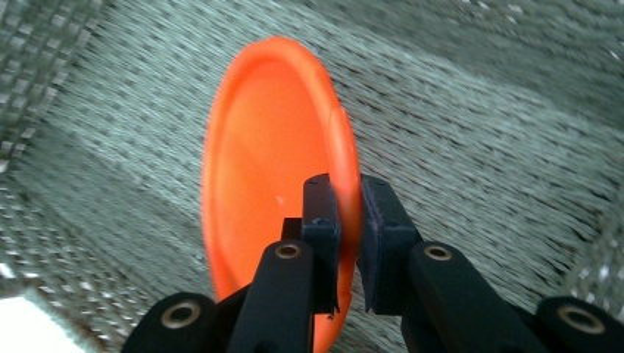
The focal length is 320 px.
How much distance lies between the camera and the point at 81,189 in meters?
0.246

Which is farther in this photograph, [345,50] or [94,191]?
[94,191]

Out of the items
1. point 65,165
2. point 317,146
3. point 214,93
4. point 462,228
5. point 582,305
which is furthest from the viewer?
point 65,165

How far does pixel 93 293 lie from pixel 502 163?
0.245 m

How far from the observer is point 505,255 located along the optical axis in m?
0.170

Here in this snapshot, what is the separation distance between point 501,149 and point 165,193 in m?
0.217

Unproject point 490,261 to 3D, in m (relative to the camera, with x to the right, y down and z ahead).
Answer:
(0.097, 0.046, 0.173)

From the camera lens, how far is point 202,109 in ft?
0.751

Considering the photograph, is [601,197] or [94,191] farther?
[94,191]

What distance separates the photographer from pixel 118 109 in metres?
0.248

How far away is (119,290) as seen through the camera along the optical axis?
0.665 feet

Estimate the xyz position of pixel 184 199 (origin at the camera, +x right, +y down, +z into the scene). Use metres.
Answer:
(-0.089, 0.016, 0.223)

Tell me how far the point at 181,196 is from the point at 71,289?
8.0 cm

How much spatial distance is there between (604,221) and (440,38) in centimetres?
13.0

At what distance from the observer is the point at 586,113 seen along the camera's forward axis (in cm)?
16.8

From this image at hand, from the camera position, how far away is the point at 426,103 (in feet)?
0.623

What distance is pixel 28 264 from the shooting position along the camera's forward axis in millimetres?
180
